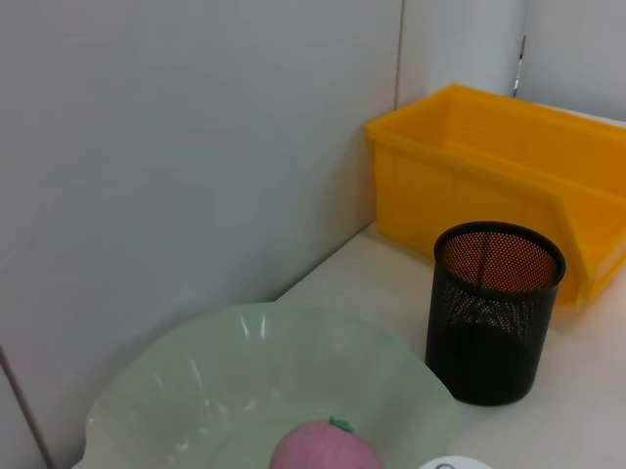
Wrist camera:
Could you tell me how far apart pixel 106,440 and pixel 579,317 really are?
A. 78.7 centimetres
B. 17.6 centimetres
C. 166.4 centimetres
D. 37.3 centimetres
D.
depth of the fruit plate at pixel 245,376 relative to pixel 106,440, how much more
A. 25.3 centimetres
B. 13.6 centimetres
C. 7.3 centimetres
C.
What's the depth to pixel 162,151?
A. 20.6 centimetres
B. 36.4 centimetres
B.
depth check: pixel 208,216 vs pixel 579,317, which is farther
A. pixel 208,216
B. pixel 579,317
B.
